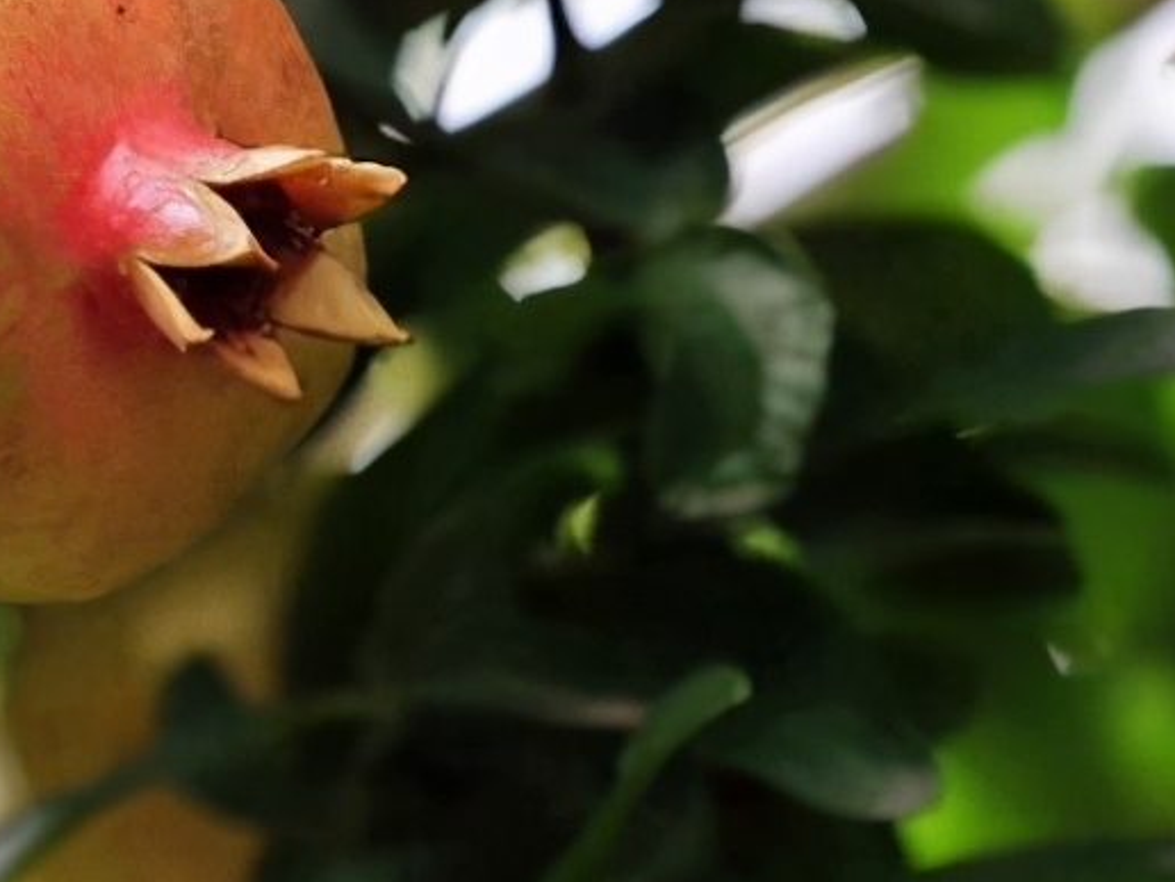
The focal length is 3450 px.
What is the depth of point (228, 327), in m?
0.382
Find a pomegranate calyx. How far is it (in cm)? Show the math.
Position in the image: (260, 258)
Edges: (144, 313), (404, 181)
Apparent size = √((404 - 144)² + (313 - 181)²) = 292 px
True size ≈ 3.2 cm
Distance = focal length × true size / apparent size = 3450 × 3.2 / 292 = 37.8 cm
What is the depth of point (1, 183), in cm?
37.2
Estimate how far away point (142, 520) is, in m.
0.397
